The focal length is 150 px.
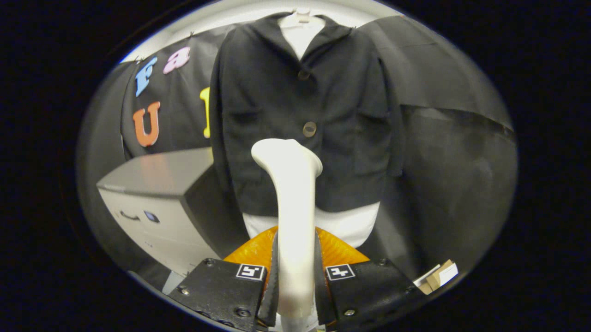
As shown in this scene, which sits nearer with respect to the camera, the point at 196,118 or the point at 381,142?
the point at 381,142

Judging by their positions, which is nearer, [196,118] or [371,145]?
[371,145]

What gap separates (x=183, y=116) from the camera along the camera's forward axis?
0.555 meters

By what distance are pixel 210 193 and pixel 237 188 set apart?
6.5 centimetres

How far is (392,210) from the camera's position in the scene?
2.101 ft

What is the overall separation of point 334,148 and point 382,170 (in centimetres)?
13.0

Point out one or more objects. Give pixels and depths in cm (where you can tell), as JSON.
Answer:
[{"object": "white form", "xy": [300, 32]}, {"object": "jacket", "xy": [300, 120], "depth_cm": 26.1}]

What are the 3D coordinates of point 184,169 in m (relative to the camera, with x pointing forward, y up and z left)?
(0.262, -0.002, 0.260)

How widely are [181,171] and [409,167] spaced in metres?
0.784

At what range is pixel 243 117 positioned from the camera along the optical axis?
0.242 meters

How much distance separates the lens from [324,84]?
240 mm

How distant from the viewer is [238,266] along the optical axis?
61mm

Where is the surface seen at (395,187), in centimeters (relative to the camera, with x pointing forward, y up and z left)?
(61.3, -10.5, -46.8)

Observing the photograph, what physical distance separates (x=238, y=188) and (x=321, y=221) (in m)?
0.197

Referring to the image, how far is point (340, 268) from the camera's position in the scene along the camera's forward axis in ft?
0.207

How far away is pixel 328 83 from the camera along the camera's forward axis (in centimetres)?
23.9

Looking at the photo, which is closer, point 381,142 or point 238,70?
point 238,70

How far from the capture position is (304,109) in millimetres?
256
